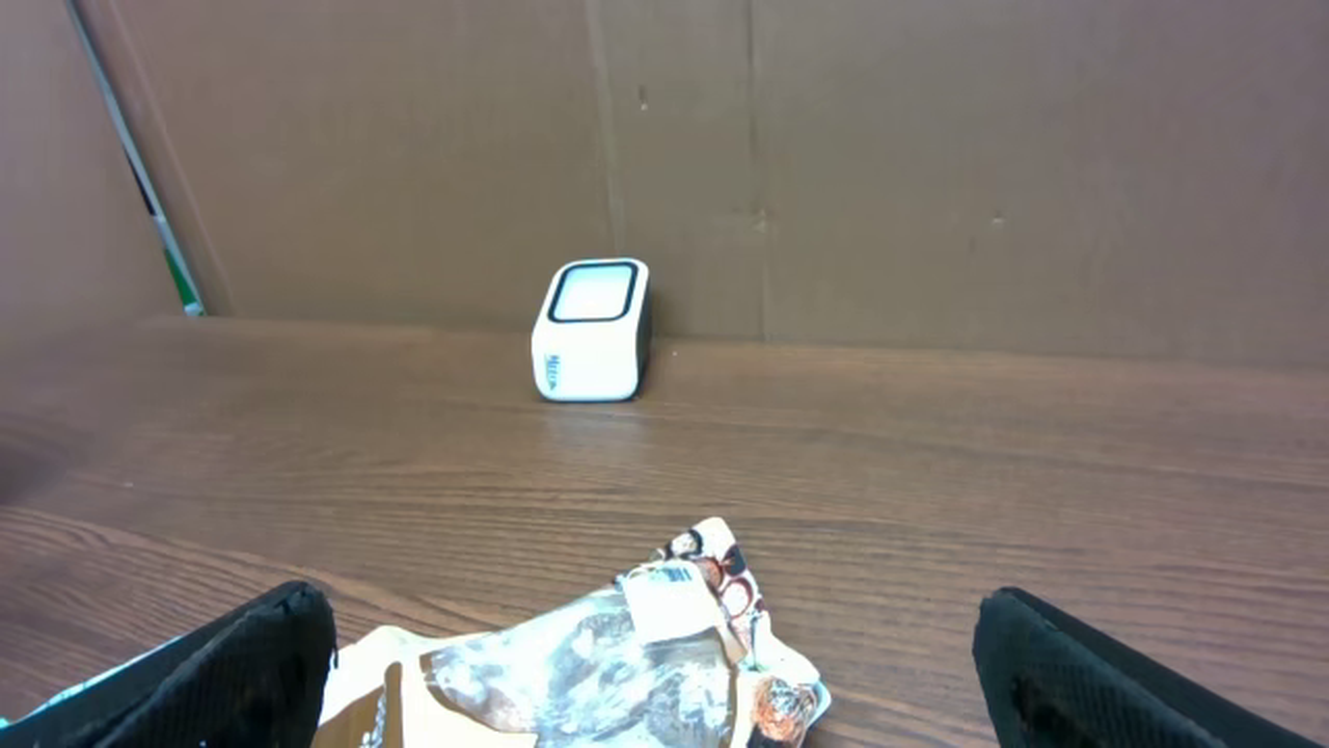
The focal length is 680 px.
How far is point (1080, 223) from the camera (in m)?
0.511
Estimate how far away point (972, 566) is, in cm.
35.0
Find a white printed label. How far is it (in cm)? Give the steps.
Position in the image: (671, 601)
Edge pixels: (632, 613), (707, 589)
Apparent size = √((707 - 632)² + (613 - 589)²) = 79 px
Actual size ≈ 3.6 cm
Distance = focal length · actual size / apparent size = 680 · 3.6 / 79 = 31.0 cm
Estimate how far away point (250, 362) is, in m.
0.740
